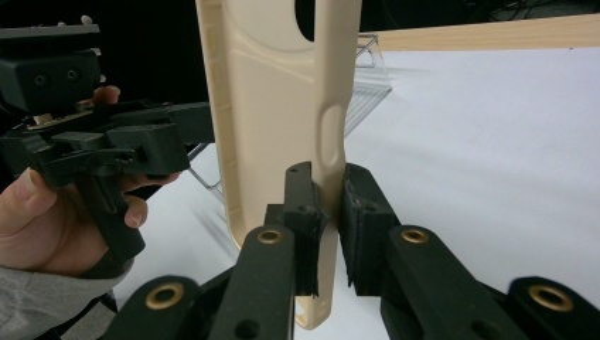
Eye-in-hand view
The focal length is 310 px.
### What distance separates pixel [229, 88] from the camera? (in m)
around 0.121 m

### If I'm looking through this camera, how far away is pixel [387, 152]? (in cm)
around 31.7 cm

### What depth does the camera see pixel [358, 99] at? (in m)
around 0.407 m

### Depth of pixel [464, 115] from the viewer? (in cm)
around 30.2 cm

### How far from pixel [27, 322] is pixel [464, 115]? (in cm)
around 41.5 cm

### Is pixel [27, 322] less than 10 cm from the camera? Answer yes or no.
no

